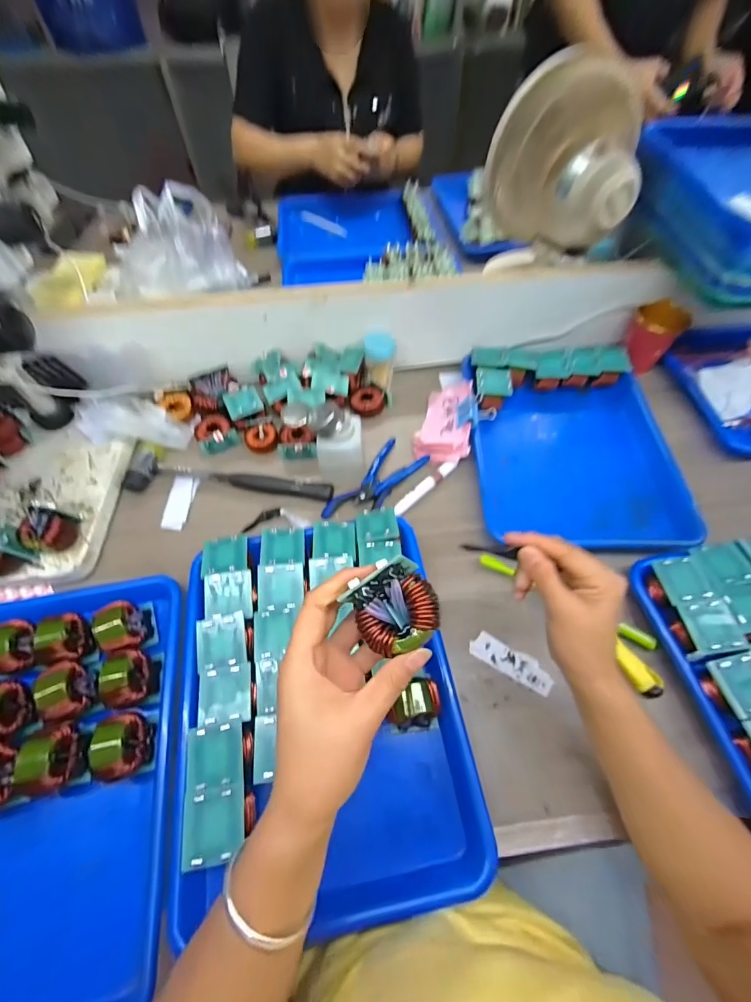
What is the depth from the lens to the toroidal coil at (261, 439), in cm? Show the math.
Opposite edges: (244, 437), (278, 437)
True size across the view ≈ 4.7 cm
Size in the image = 278 - 244 = 34 px
Focal length ≈ 390 px
Distance = focal length * true size / size in the image = 390 * 4.7 / 34 = 53.9 cm
